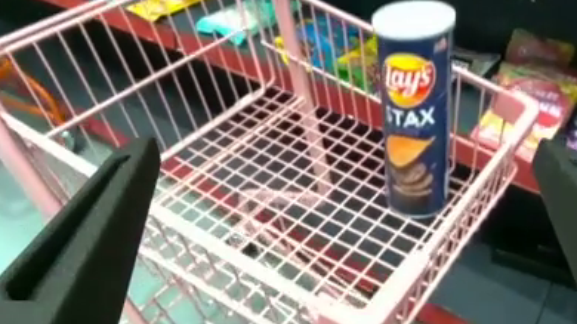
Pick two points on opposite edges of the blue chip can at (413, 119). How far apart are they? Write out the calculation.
Physical size ≈ 20.8 cm
Opposite edges: (413, 0), (413, 216)
Size in the image = 216 - 0 = 216 px
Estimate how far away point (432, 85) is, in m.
0.401
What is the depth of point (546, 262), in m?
0.985
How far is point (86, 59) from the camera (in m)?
1.579
